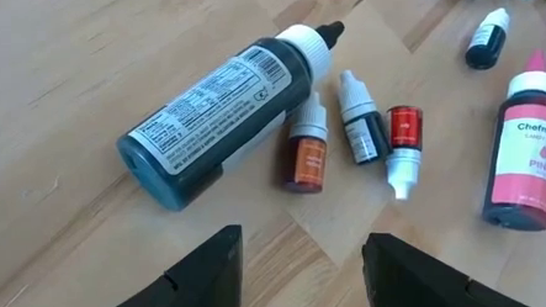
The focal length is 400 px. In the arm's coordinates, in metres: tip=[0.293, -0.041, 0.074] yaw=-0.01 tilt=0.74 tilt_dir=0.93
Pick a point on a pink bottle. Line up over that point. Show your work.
Pink bottle: pixel (524, 152)
Spot straight below the gripper: (207, 256)
Error right in the image: about 0.176 m
Error up in the image: about 0.062 m
Image right, in the arm's axes = (cos(yaw), sin(yaw)) = (cos(-0.01), sin(-0.01)) = (1.000, -0.010)
Image up, in the arm's axes = (-sin(yaw), cos(yaw)) = (0.010, 1.000)
Move = error right * image right + error up * image up = 0.176 * (1.000, -0.010) + 0.062 * (0.010, 1.000) = (0.177, 0.060) m
Goal = tip + move = (0.293, -0.041) + (0.177, 0.060) = (0.470, 0.019) m
Length of the move = sqrt(0.177^2 + 0.060^2) = 0.187 m
Lined up to begin with (within 0.02 m)? 0.187 >= 0.02, so no
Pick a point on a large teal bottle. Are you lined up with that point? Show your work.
Large teal bottle: pixel (218, 116)
Spot straight below the gripper: (207, 256)
Error right in the image: about -0.011 m, ignoring height (the point only appears right of the landing spot because of the viewpoint)
Error up in the image: about 0.052 m
Image right, in the arm's axes = (cos(yaw), sin(yaw)) = (cos(-0.01), sin(-0.01)) = (1.000, -0.010)
Image up, in the arm's axes = (-sin(yaw), cos(yaw)) = (0.010, 1.000)
Move = error right * image right + error up * image up = -0.011 * (1.000, -0.010) + 0.052 * (0.010, 1.000) = (-0.010, 0.052) m
Goal = tip + move = (0.293, -0.041) + (-0.010, 0.052) = (0.283, 0.011) m
Length of the move = sqrt((-0.010)^2 + 0.052^2) = 0.053 m
Lined up (within 0.02 m)? 0.053 >= 0.02, so no
